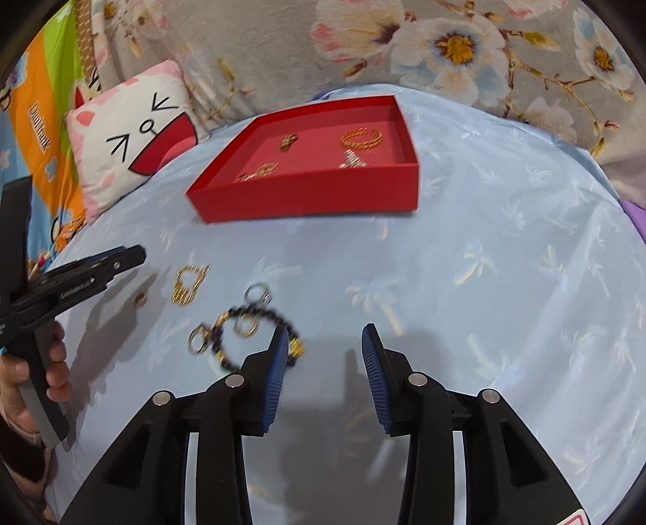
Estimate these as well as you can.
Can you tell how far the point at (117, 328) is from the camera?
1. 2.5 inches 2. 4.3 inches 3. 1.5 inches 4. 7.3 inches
4
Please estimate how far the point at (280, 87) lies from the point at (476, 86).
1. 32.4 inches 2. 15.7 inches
2
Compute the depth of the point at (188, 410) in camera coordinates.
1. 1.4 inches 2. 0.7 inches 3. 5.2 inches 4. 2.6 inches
4
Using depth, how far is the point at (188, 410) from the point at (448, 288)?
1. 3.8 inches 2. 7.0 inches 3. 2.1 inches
2
